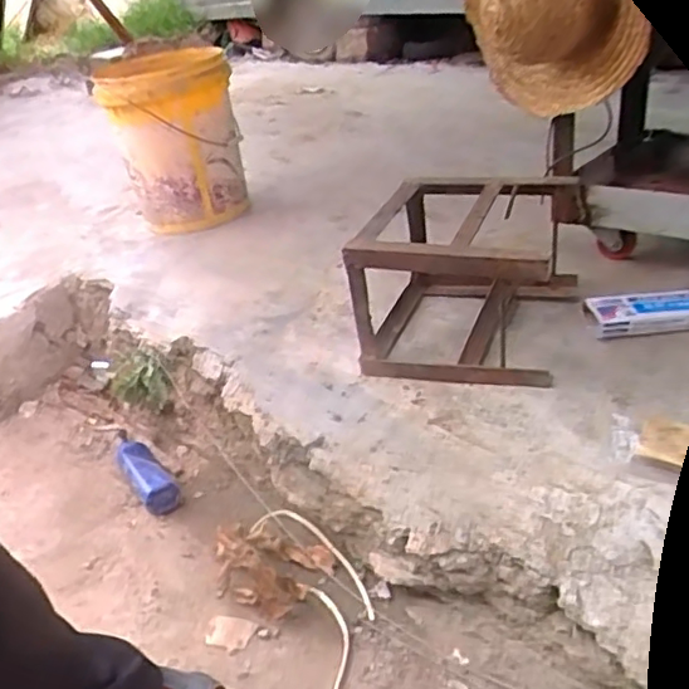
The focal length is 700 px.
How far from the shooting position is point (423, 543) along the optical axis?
0.89 m

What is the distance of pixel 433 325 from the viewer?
1.20 metres

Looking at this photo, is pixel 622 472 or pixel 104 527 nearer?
pixel 622 472

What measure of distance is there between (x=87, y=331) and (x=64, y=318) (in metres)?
0.08

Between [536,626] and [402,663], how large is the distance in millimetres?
179

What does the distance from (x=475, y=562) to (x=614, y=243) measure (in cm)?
73.3

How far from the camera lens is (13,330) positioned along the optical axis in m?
1.50

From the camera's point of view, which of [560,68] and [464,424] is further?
[560,68]

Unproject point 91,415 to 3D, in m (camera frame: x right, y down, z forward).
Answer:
(-0.535, 0.150, 1.483)

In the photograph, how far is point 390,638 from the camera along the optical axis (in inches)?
36.95

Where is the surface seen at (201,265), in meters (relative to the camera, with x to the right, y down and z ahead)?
(-0.319, -0.176, 1.569)

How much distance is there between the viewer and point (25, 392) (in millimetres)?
1546

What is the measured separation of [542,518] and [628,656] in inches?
6.74

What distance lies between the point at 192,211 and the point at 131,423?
565 mm

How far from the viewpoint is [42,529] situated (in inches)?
46.49

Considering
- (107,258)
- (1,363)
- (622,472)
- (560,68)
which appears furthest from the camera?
(107,258)

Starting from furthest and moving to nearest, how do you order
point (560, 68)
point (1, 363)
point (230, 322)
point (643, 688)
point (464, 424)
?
point (1, 363), point (230, 322), point (560, 68), point (464, 424), point (643, 688)

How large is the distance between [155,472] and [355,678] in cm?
52.8

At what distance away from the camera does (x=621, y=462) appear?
0.85 meters

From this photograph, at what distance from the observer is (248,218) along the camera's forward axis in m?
1.74

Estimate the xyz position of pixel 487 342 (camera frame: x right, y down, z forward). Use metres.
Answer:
(0.234, -0.003, 1.150)

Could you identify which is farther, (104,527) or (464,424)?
(104,527)

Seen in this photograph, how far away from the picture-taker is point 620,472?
33.46 inches
